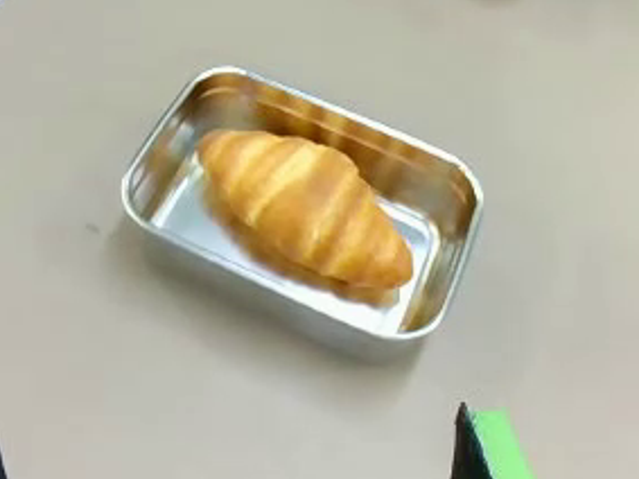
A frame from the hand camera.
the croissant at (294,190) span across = 69 mm.
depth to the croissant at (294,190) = 459 mm.
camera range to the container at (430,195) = 482 mm.
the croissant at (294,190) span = 142 mm.
